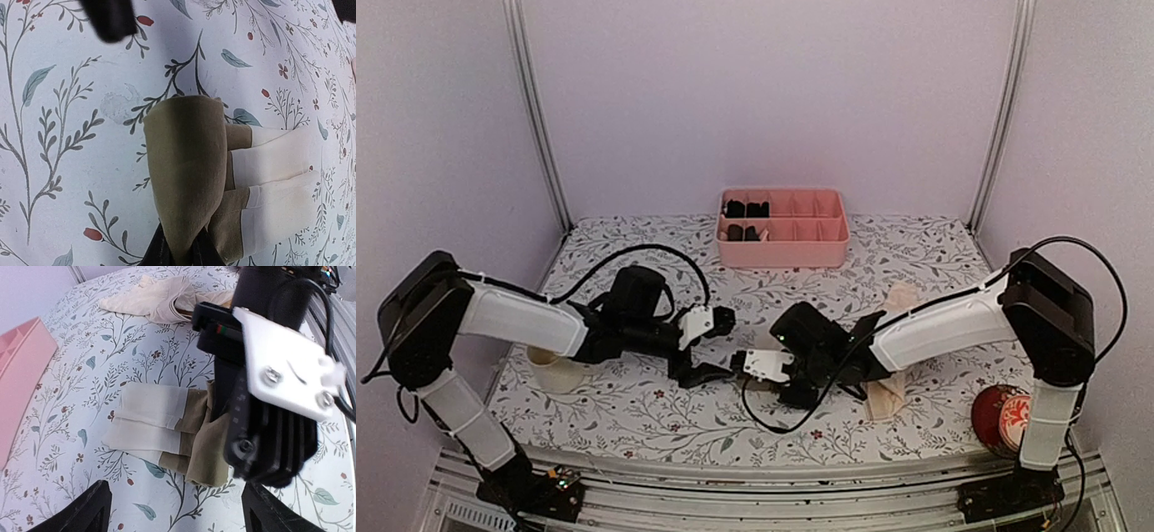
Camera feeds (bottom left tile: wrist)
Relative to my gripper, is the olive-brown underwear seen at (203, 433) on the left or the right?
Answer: right
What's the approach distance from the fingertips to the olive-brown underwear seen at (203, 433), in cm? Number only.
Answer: 6.6
